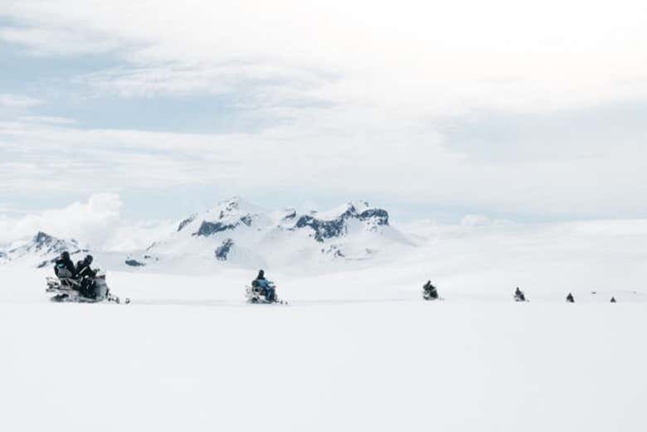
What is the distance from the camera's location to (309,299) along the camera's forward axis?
194 feet

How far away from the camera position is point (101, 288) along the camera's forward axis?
42.2 m

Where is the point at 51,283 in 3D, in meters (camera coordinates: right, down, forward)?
(-15.92, 3.97, 40.75)

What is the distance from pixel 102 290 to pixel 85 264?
1.99 metres

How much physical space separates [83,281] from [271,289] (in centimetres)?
1214

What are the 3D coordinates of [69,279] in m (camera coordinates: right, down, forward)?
(-15.04, 3.78, 41.25)

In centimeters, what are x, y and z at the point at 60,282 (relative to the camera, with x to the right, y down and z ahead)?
(-1556, 393, 4134)

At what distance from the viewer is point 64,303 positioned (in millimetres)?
31766

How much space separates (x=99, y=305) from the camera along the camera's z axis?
2878 centimetres

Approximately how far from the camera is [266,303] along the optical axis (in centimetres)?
4356

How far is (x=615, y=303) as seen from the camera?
3381 cm

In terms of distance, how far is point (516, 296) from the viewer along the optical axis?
243 ft

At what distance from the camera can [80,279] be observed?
1646 inches

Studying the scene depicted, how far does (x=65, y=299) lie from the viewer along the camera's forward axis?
4066cm
